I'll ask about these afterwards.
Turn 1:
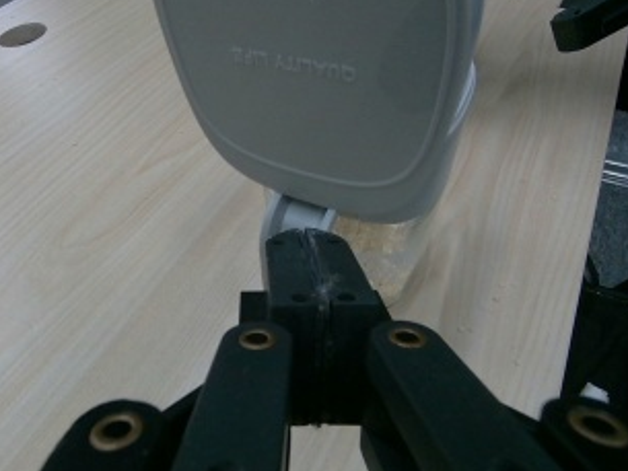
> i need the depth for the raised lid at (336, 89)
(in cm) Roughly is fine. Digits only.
12
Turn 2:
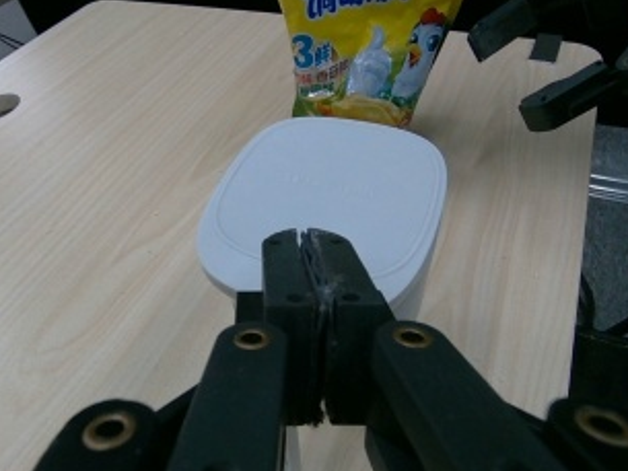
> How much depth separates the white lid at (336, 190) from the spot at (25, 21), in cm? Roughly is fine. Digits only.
123
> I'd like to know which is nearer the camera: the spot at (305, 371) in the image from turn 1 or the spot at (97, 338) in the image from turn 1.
spot at (305, 371) in the image from turn 1
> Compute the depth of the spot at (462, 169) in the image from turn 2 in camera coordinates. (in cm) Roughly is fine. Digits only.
33
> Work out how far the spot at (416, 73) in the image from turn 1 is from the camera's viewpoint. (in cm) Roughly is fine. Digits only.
11
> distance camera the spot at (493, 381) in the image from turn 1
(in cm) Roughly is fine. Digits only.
20
